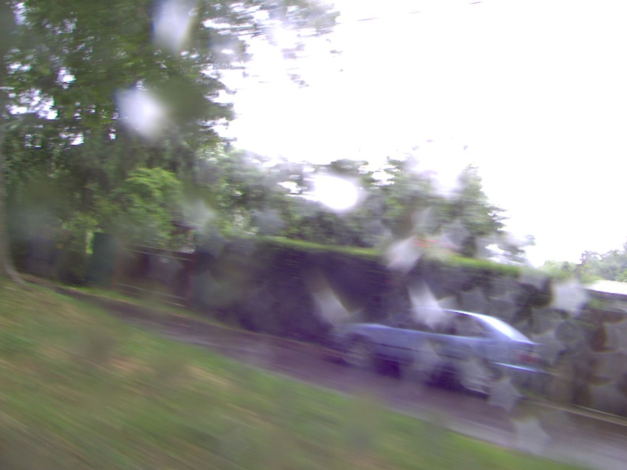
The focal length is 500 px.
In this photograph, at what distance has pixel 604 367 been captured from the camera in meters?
8.65

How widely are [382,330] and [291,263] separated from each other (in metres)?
4.44

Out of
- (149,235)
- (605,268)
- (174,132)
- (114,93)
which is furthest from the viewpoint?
(605,268)

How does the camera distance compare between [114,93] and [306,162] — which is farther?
[306,162]

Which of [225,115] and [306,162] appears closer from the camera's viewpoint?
[225,115]

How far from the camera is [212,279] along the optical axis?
1564cm

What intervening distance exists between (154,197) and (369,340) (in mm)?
13284

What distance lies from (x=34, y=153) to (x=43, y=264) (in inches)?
171

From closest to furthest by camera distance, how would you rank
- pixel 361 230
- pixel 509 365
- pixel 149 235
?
pixel 509 365 → pixel 361 230 → pixel 149 235

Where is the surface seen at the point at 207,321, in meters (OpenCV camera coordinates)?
(-2.82, 2.29, 14.10)

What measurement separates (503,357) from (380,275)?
411 centimetres

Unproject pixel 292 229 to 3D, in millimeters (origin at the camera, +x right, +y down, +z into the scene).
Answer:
(-669, -162, 17573)

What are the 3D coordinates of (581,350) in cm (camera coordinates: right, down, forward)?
(510, 212, 894)

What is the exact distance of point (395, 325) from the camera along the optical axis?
30.4ft

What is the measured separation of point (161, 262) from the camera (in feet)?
56.9

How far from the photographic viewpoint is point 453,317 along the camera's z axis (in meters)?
10.4

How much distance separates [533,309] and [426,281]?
2.36m

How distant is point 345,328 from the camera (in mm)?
10001

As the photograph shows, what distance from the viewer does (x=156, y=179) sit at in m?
21.3

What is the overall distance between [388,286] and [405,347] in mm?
2672

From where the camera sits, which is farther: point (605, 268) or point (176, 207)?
point (605, 268)

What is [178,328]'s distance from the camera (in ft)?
39.2

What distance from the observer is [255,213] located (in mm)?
19752
